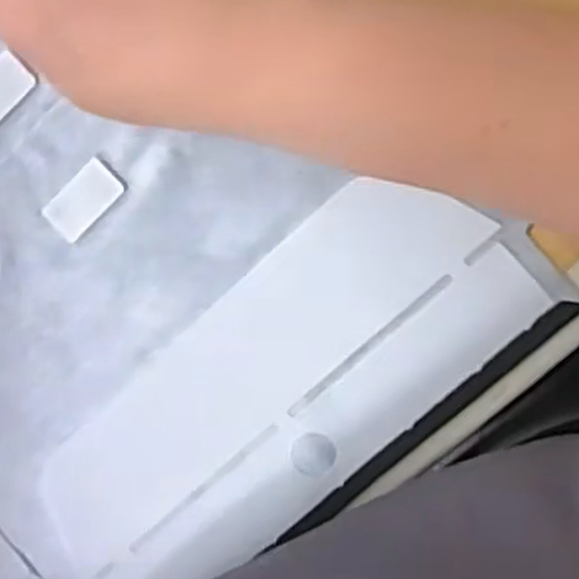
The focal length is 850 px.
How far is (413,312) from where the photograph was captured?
0.341 metres

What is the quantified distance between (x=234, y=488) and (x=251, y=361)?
0.178ft

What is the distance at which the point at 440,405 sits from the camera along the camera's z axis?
34.7 centimetres

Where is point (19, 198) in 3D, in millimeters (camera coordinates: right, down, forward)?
(-112, -38, 344)

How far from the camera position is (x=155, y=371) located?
1.137 ft

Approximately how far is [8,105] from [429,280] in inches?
7.17

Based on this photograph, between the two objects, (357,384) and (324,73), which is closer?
(324,73)

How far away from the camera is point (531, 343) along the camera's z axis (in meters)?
0.342

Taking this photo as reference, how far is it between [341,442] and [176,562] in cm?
8.8

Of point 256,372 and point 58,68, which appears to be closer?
point 58,68

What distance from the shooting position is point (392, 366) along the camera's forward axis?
344mm

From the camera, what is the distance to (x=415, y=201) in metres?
0.335

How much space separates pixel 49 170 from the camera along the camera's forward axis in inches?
13.40

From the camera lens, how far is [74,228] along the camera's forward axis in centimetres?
33.8

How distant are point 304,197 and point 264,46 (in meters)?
0.080

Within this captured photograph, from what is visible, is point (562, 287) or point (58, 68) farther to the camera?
point (562, 287)

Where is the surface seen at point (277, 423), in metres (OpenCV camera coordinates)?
(-0.005, 0.055, 0.348)

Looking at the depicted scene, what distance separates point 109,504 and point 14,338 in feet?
0.267

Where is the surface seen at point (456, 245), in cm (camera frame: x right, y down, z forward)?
(6.4, -1.7, 33.6)

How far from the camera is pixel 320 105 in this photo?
27.2 cm

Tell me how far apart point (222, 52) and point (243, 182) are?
75mm
